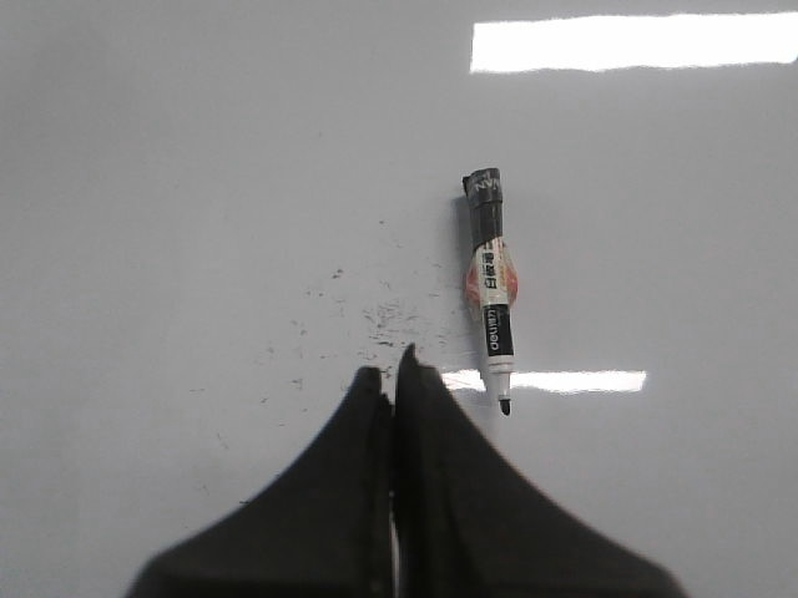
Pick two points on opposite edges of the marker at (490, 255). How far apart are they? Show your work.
Real span: about 12.9 cm
Endpoints: (487, 168), (495, 397)
Span in pixels = sqrt((495 - 487)^2 + (397 - 168)^2) = 229 px
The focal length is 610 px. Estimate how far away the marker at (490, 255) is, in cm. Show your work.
Depth = focal length * real span / span in pixels = 610 * 12.9 / 229 = 34.4 cm
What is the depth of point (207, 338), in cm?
35.5
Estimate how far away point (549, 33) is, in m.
0.40
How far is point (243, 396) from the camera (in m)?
0.35
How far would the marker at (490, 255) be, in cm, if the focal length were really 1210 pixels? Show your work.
Depth = focal length * real span / span in pixels = 1210 * 12.9 / 229 = 68.2 cm
